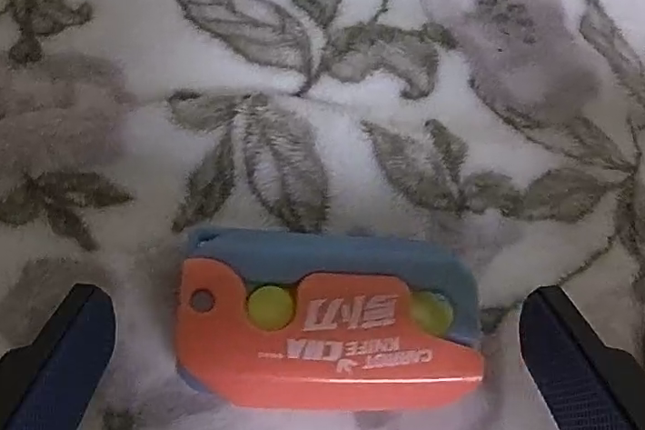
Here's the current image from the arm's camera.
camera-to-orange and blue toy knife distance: 11 cm
